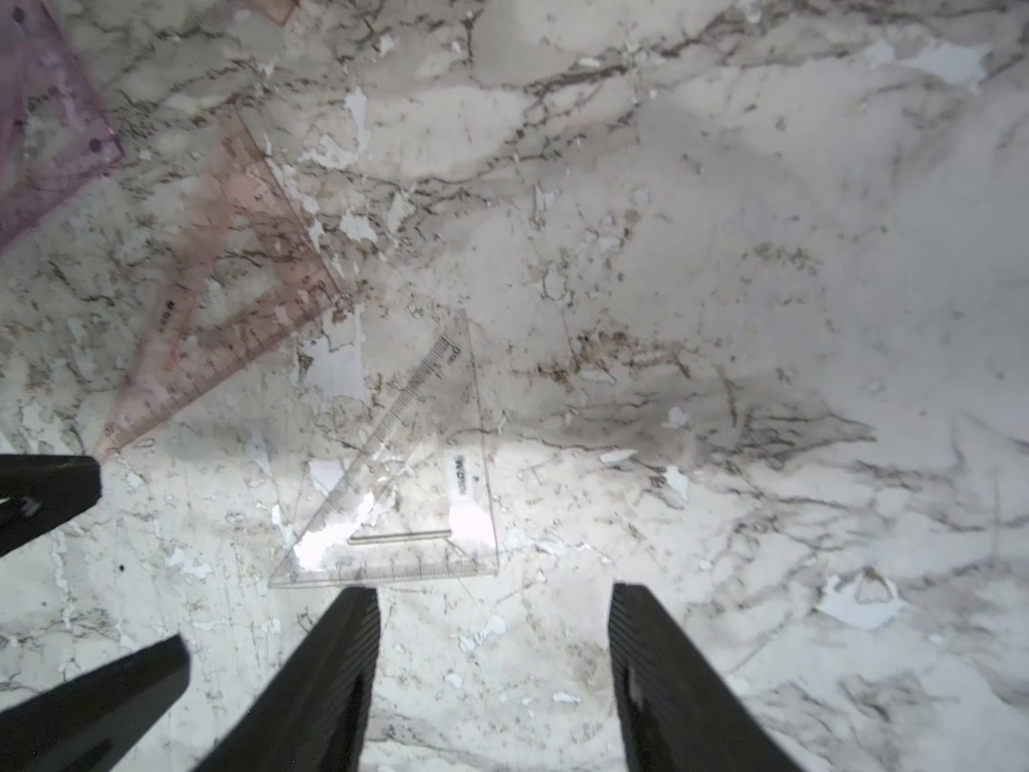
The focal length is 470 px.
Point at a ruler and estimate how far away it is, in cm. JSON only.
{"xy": [180, 365], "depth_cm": 16.8}
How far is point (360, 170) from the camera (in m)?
0.153
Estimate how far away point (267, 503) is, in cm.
17.1
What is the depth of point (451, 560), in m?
0.166
